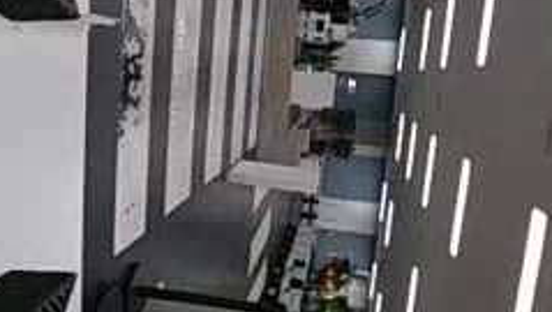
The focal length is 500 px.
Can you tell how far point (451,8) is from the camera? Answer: 814 cm
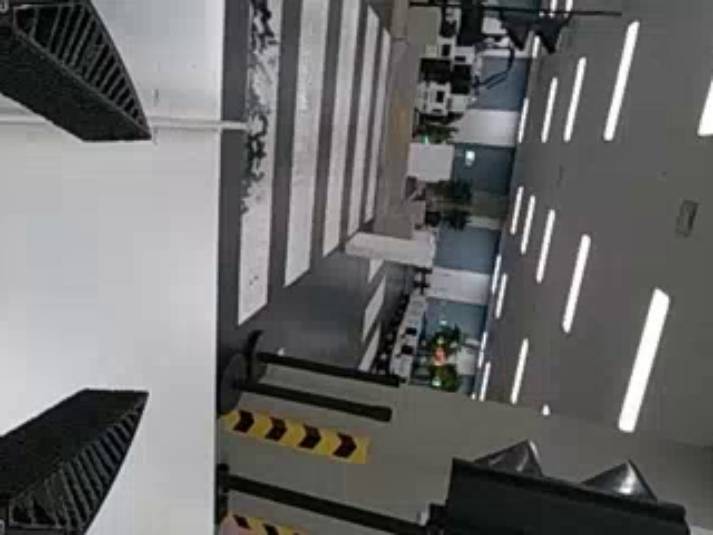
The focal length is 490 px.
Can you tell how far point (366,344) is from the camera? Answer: 780 cm
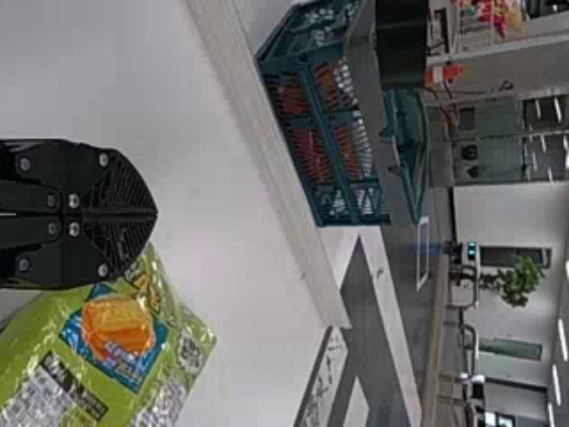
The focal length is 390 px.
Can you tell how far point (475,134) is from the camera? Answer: 908 cm
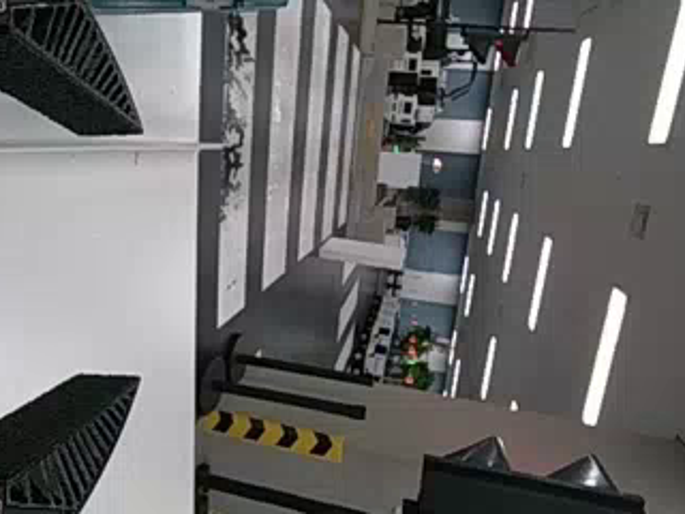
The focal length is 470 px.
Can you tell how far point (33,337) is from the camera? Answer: 38 cm
